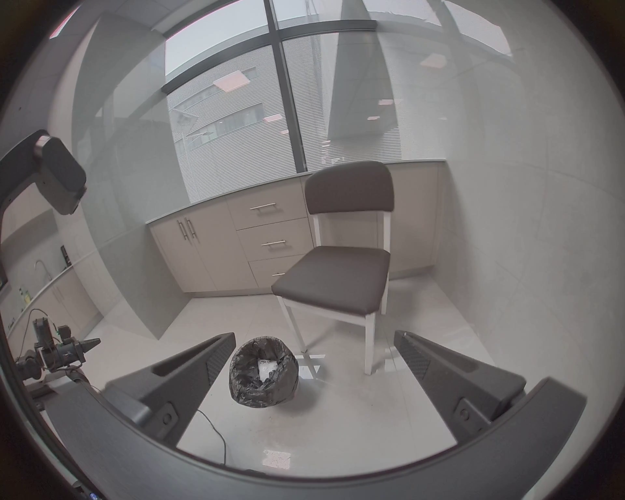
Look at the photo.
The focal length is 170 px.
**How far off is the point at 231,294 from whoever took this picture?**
130.3 centimeters.

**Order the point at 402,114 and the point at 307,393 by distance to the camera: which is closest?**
The point at 307,393.

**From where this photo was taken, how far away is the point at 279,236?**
97.2 centimeters.

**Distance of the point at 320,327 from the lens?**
90.8 centimeters.

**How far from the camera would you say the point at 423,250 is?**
93.0 centimeters.

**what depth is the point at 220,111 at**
102.6 centimeters.

